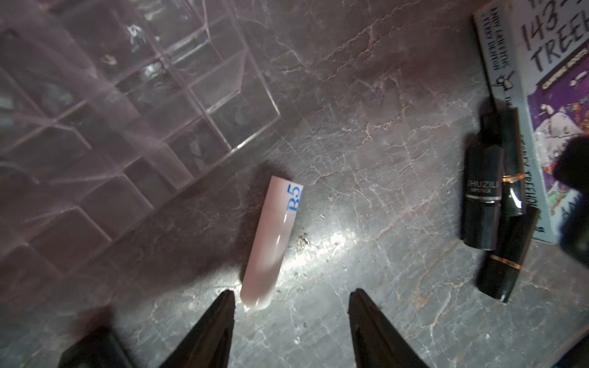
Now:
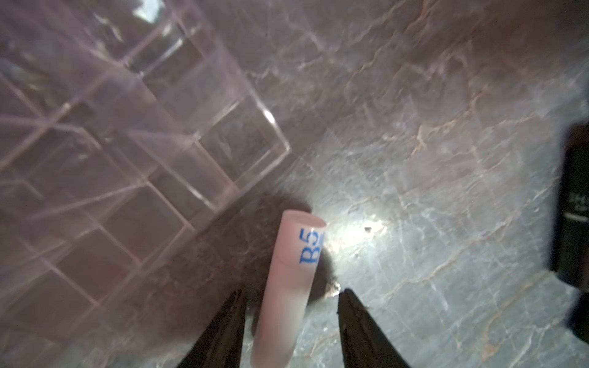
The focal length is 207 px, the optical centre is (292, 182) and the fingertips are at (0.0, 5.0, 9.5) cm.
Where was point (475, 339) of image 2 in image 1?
[410, 292]
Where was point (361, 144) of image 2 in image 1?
[326, 132]
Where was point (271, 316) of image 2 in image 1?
[261, 254]
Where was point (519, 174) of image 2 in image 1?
[436, 164]
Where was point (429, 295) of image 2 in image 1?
[376, 253]
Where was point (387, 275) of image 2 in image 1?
[345, 234]
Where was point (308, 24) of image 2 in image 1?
[291, 44]
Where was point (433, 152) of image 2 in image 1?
[377, 143]
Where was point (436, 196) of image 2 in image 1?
[379, 175]
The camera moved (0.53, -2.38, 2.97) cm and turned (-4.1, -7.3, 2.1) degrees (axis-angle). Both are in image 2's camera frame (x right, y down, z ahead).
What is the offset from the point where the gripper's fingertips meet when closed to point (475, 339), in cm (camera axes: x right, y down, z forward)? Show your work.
Same point in image 1: (410, 292)
Lens distortion: small
Corrected for the turn = (410, 292) rotated by (4.1, 7.3, -2.1) degrees = (447, 277)
Shift in y = 277 − 339 = -62 px
Pixels from centre = 277 − 182 = 95 px
Depth = (focal length × move down − pixels from centre × move ahead) ÷ shift = (207 × (-2.38) − 95 × 2.97) ÷ (-62) = (-492.66 − 282.15) ÷ (-62) = -774.81 ÷ (-62) = 12.5 cm
Right of the camera ≈ 11.1 cm
Down from the camera ≈ 8.9 cm
Offset = (right, down, depth) − fingertips = (11.1, 8.9, 12.5) − (0.0, 5.0, 9.5) = (11.1, 3.9, 3.0) cm
Would closing now pinch that exact spot? no
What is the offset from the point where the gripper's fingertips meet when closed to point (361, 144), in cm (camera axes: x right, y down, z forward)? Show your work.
Same point in image 1: (326, 132)
Lens distortion: small
Corrected for the turn = (326, 132) rotated by (4.1, 7.3, -2.1) degrees = (353, 112)
Shift in y = 112 − 144 = -32 px
Pixels from centre = 112 − 182 = -70 px
Depth = (focal length × move down − pixels from centre × move ahead) ÷ shift = (207 × (-2.38) − (-70) × 2.97) ÷ (-32) = (-492.66 − (-207.9)) ÷ (-32) = -284.76 ÷ (-32) = 8.9 cm
Right of the camera = (x − centre x) × depth ÷ focal length = (361 − 292) × 8.9 ÷ 207 = 3.0 cm
Down from the camera = (y − centre y) × depth ÷ focal length = (144 − 182) × 8.9 ÷ 207 = -1.6 cm
Offset = (right, down, depth) − fingertips = (3.0, -1.6, 8.9) − (0.0, 5.0, 9.5) = (3.0, -6.6, -0.6) cm
Would closing now pinch that exact spot? no
